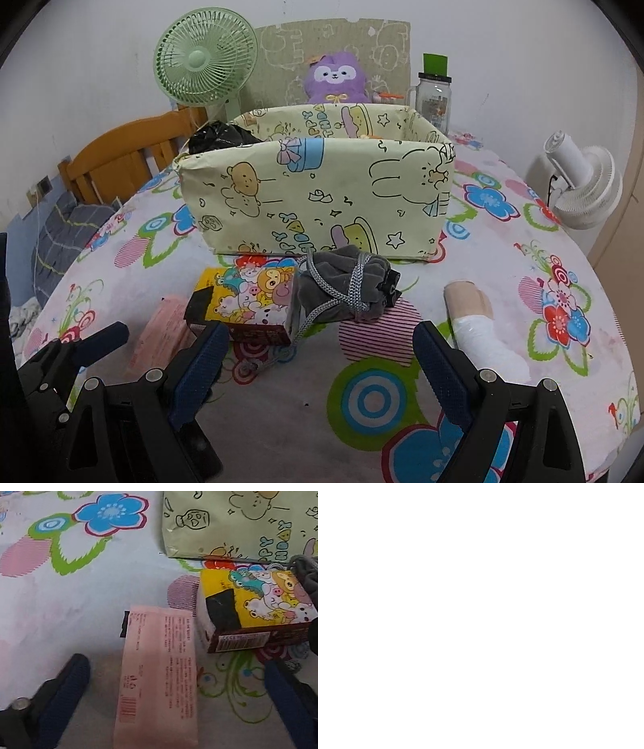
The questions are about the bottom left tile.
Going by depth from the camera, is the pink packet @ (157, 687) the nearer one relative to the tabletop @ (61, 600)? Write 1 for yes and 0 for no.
1
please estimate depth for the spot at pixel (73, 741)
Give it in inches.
The z-distance from the camera to the spot at pixel (73, 741) is 4.0 in.
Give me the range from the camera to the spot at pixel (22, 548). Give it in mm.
The depth of the spot at pixel (22, 548) is 189 mm.
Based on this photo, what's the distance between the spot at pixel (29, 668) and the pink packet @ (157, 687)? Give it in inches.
Going straight from the spot at pixel (29, 668) to the pink packet @ (157, 687) covers 3.1 in.
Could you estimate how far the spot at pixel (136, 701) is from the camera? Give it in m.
The spot at pixel (136, 701) lies at roughly 0.108 m from the camera.
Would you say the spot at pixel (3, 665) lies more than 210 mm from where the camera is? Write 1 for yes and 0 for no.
0
